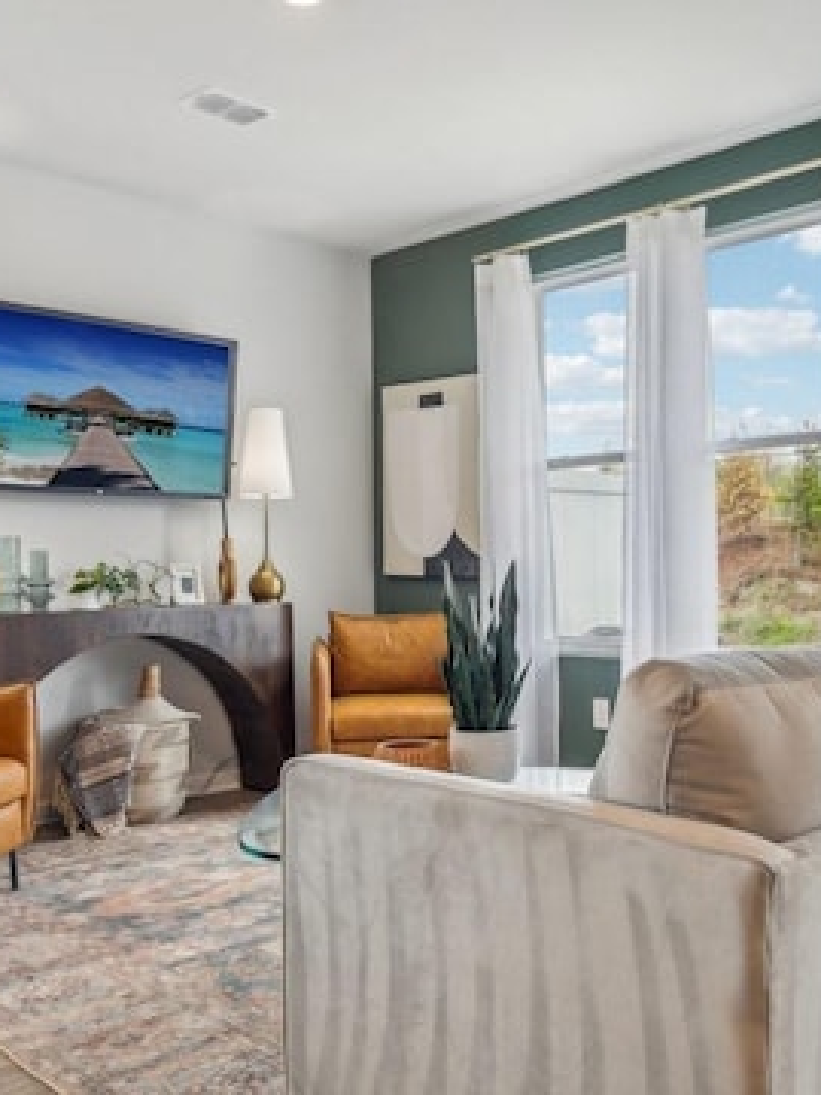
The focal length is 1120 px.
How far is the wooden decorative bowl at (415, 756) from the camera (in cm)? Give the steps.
Opposite edges: (374, 748), (448, 756)
Real size ≈ 19.7 cm
Size in the image = √((448 − 374)² + (756 − 748)²) = 74 px
Distance = focal length × real size ÷ size in the image = 1120 × 19.7 ÷ 74 = 298.2 cm
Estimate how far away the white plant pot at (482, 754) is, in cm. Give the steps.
Opposite edges: (447, 752), (518, 752)
Real size ≈ 17.5 cm
Size in the image = 518 − 447 = 71 px
Distance = focal length × real size ÷ size in the image = 1120 × 17.5 ÷ 71 = 276.1 cm
